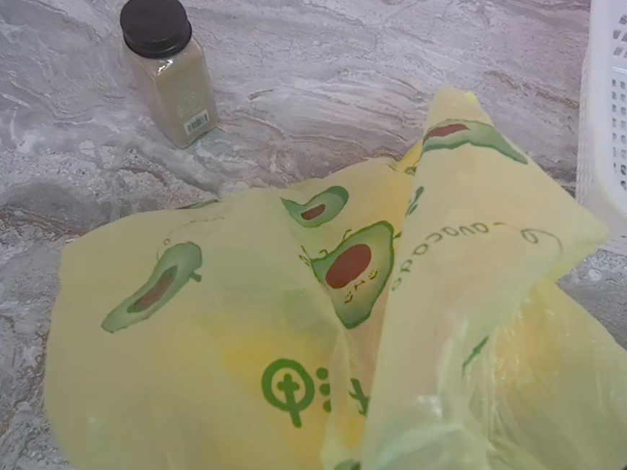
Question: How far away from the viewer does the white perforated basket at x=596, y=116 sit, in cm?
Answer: 31.4 cm

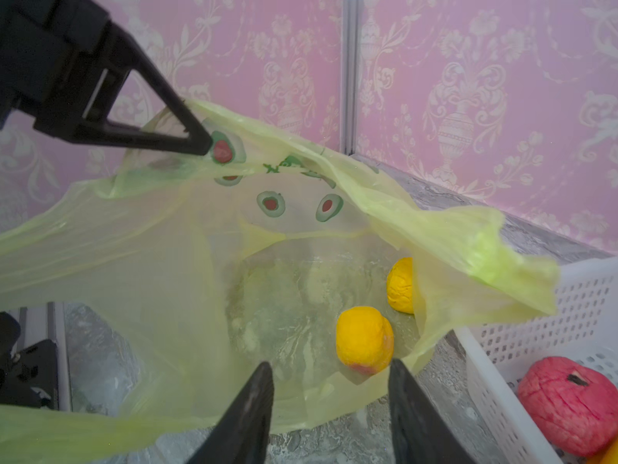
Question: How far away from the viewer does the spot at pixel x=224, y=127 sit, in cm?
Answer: 20.0 cm

